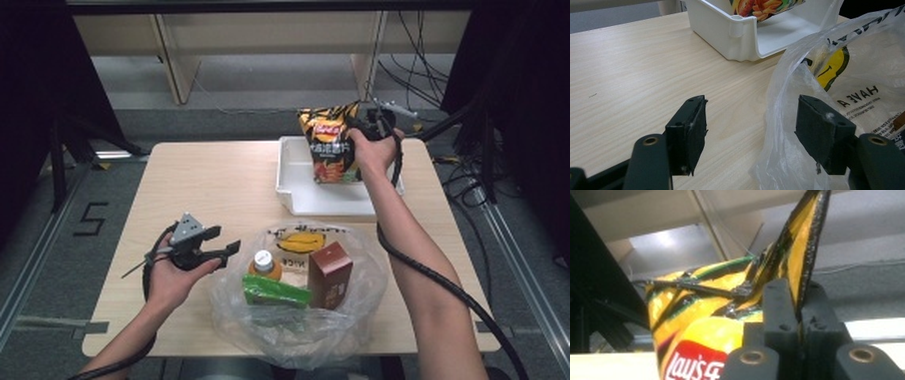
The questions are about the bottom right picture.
Work out how much farther the spot at pixel (630, 259) lies from the camera than the spot at pixel (597, 336) does. (Unit: m) Answer in JSON.
Answer:
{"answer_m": 0.97}
Is the spot at pixel (689, 241) or is the spot at pixel (612, 308) the farther one from the camera? Answer in JSON.
Answer:
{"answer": "spot at pixel (689, 241)"}
i need the depth for the spot at pixel (757, 203)
(Unit: m) Answer in JSON.
Answer:
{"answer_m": 1.48}
How far into the scene is the spot at pixel (752, 198), counting from the camera? (Unit: m) Answer in JSON.
Answer:
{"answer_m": 1.47}
What is the Euclidean distance between the spot at pixel (590, 325) and the spot at pixel (752, 198)? (Unit: m) Answer in JSON.
Answer:
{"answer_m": 0.92}
What depth would a depth sensor at the camera report for the spot at pixel (590, 325)? (Unit: m) Answer in JSON.
Answer:
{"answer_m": 1.46}
